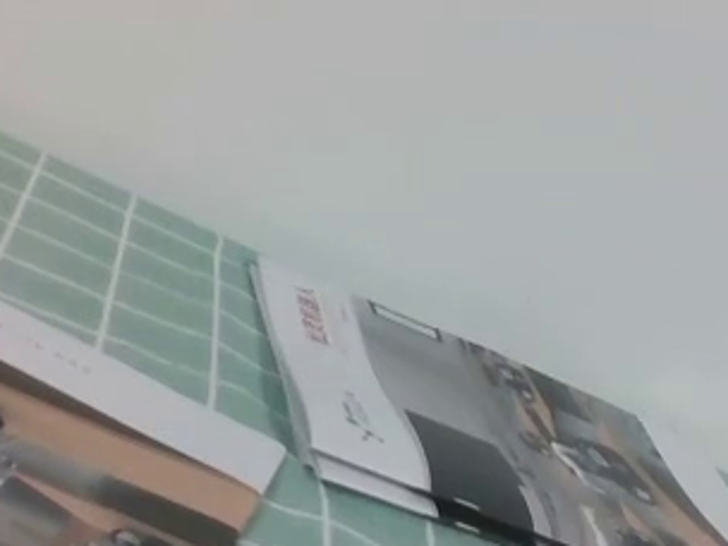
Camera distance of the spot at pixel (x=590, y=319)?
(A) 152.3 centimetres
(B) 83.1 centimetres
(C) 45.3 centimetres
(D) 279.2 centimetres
(B)

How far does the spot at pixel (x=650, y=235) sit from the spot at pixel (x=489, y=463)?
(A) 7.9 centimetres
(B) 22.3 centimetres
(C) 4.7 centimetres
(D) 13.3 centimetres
(B)

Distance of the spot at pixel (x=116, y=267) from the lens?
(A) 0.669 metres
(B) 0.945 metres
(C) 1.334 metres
(A)

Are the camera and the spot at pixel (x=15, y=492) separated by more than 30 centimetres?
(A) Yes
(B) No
(A)

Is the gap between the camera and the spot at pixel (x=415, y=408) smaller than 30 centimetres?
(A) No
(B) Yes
(A)

